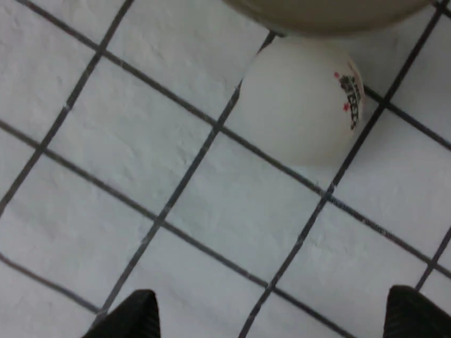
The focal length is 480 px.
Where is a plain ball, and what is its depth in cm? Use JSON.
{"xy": [302, 96], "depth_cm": 14.2}
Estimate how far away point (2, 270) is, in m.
0.172
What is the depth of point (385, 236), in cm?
18.5
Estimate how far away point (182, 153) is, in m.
0.176
